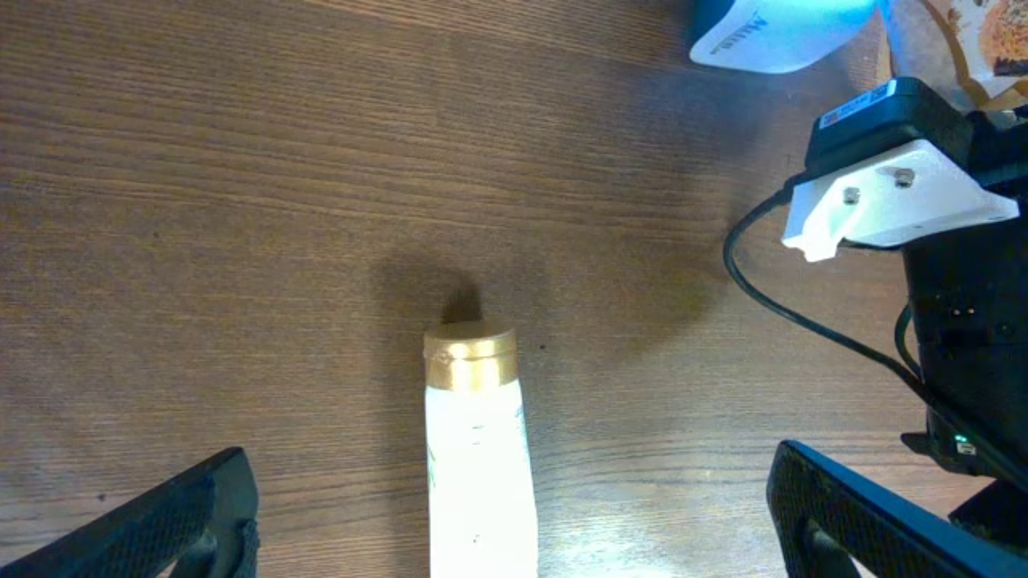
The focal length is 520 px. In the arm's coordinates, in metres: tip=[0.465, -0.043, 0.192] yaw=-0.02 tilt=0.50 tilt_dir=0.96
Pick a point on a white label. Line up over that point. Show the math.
White label: pixel (484, 535)
Spot straight below the gripper: (407, 332)
Offset right in the image ≈ 0.032 m
Offset up in the image ≈ -0.094 m
Image right, in the arm's axes = (cos(yaw), sin(yaw)) = (cos(-0.02), sin(-0.02)) = (1.000, -0.020)
Image up, in the arm's axes = (-sin(yaw), cos(yaw)) = (0.020, 1.000)
Move = offset right × image right + offset up × image up = 0.032 × (1.000, -0.020) + (-0.094) × (0.020, 1.000) = (0.030, -0.095) m
Target = tip + move = (0.465, -0.043) + (0.030, -0.095) = (0.495, -0.138) m
Length of the move = √(0.030² + (-0.095)²) = 0.100 m
Lined up to begin with (within 0.02 m)? 0.100 ≥ 0.02, so no
